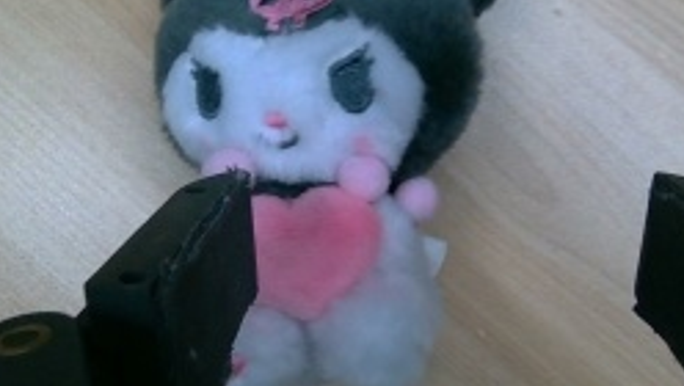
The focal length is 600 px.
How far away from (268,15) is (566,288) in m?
0.104

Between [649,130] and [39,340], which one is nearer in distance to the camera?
[39,340]

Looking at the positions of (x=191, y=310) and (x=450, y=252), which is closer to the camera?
(x=191, y=310)

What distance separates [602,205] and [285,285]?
9.4cm

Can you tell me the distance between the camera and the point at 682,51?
16.1 cm

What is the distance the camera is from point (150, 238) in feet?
0.254

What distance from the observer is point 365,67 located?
0.387 ft

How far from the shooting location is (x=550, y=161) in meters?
0.161

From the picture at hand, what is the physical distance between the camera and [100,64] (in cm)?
16.8

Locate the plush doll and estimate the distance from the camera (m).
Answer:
(307, 136), 0.120 m

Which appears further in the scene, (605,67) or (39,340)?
(605,67)

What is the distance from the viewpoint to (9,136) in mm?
168

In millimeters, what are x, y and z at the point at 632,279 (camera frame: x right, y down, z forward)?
(80, 24, 158)

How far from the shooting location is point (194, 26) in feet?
0.419

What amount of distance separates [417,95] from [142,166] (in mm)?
83

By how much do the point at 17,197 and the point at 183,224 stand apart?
10.8 centimetres

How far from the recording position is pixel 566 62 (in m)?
0.163

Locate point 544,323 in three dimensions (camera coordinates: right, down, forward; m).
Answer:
(0.055, 0.036, 0.158)
